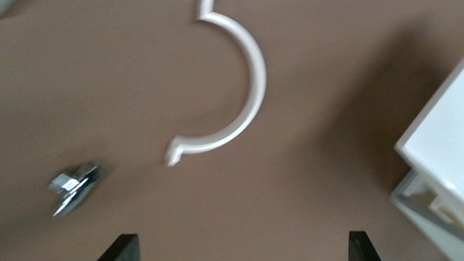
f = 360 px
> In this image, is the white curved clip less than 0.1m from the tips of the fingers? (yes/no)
no
